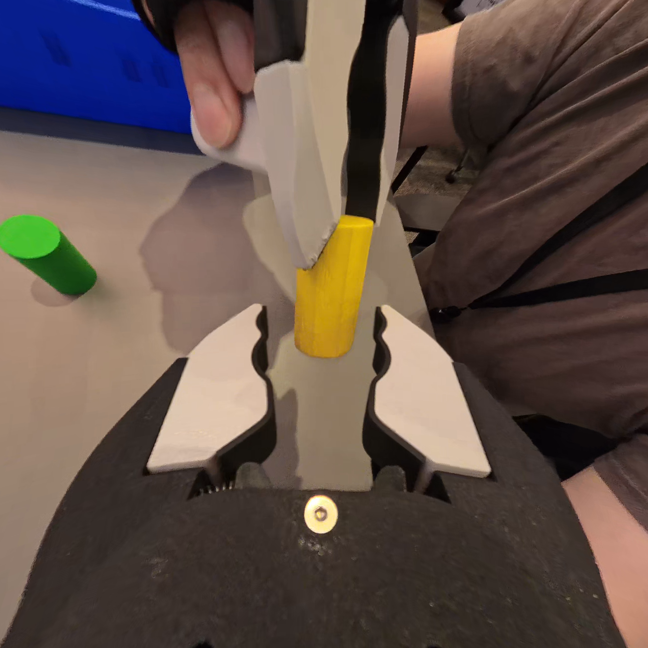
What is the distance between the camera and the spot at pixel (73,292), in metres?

0.218 metres.

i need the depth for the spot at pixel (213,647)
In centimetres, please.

3.6 centimetres.

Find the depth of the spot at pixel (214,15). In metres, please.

0.074 metres.

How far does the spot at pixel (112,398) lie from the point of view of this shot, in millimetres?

212 millimetres.

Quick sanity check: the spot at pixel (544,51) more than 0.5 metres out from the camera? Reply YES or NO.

NO.

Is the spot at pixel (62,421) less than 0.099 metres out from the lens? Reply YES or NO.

NO.

